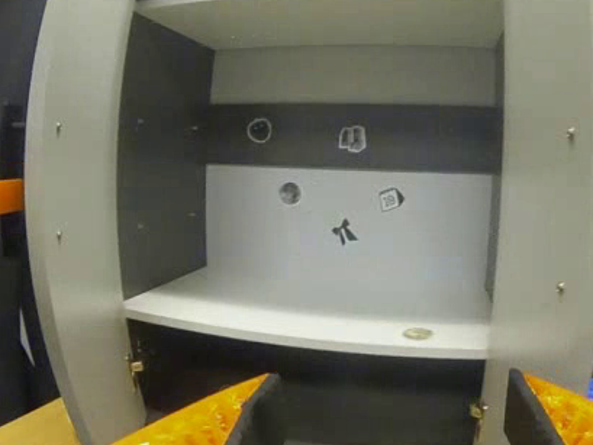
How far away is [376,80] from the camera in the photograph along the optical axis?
71.7 centimetres

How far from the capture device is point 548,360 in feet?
0.812

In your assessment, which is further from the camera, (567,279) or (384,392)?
(384,392)

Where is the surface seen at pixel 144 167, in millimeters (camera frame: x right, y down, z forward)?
(-211, -80, 610)

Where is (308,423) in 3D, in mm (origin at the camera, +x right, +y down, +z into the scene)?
(3, 309, 577)

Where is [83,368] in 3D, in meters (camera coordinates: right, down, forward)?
(-0.244, 0.184, 0.458)

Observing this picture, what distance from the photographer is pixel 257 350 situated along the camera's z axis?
68.8 cm

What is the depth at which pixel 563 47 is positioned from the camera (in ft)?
0.738

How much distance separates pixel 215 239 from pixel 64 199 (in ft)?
1.354

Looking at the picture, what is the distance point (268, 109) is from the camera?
0.772 m

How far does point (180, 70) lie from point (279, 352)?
0.507m

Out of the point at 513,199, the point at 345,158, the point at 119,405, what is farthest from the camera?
the point at 345,158

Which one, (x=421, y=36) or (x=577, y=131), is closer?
(x=577, y=131)

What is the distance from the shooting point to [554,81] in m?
0.249

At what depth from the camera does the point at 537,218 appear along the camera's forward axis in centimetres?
30.0

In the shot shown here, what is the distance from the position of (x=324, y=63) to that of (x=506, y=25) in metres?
0.384

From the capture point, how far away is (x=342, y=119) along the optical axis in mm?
744

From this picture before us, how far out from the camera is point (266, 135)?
782 mm

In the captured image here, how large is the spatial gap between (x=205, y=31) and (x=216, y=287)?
43.7 cm

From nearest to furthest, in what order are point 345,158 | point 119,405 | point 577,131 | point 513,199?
point 577,131 < point 513,199 < point 119,405 < point 345,158

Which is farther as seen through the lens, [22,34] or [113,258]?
[22,34]

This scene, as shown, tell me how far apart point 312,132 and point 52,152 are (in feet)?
1.476

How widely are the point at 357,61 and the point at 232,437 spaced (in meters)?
0.715
